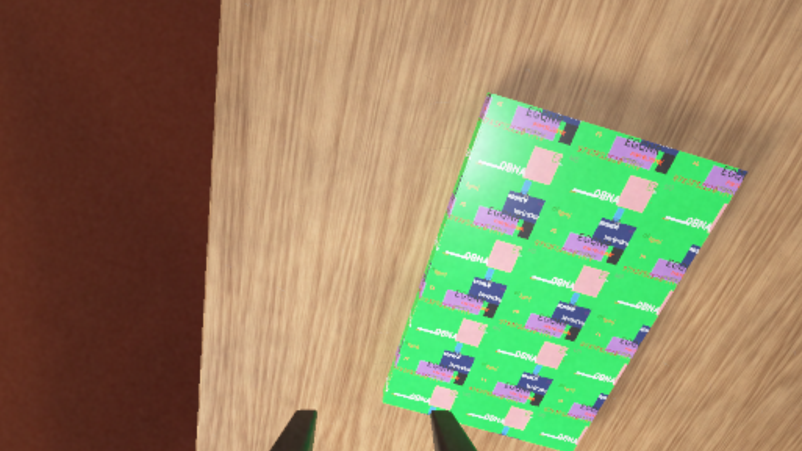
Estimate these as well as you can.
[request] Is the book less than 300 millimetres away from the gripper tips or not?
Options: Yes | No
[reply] Yes
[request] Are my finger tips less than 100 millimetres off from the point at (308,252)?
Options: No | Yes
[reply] No
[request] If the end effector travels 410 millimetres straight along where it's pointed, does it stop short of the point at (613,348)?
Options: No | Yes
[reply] No
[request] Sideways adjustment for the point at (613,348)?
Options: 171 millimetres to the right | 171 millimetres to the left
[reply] 171 millimetres to the right
